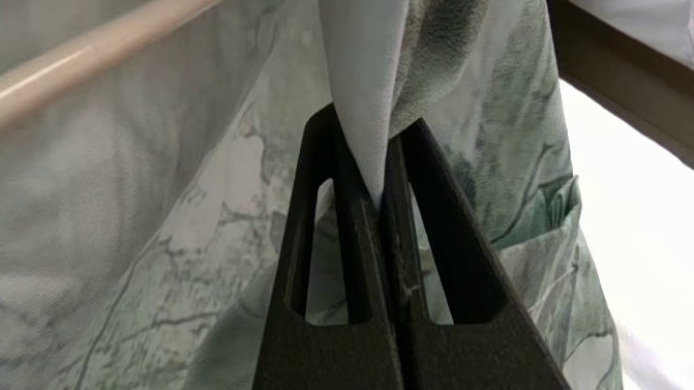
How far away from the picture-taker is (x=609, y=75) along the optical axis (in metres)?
1.50

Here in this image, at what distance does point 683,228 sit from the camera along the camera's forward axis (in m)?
0.55

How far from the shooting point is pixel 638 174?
2.028ft

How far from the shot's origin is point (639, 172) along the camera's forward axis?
0.62 metres

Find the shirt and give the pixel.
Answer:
(54, 290)

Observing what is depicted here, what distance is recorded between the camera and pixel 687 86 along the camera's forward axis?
4.232 feet

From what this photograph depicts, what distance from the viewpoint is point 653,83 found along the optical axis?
1.38m

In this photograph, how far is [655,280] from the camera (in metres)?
0.51

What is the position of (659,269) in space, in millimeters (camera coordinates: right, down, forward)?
(231, 55, 519)

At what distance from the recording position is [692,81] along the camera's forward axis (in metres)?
1.27
